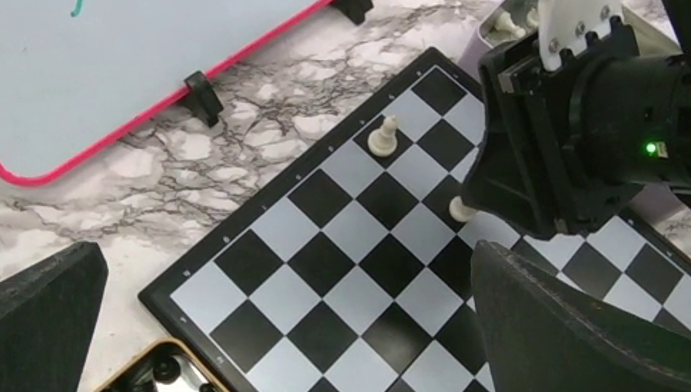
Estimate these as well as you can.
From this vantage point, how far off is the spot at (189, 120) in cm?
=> 43.2 cm.
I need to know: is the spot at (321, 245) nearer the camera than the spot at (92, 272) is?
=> No.
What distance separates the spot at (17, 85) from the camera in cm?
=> I'd estimate 34.8 cm.
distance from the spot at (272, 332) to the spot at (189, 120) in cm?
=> Somewhere around 16.3 cm.
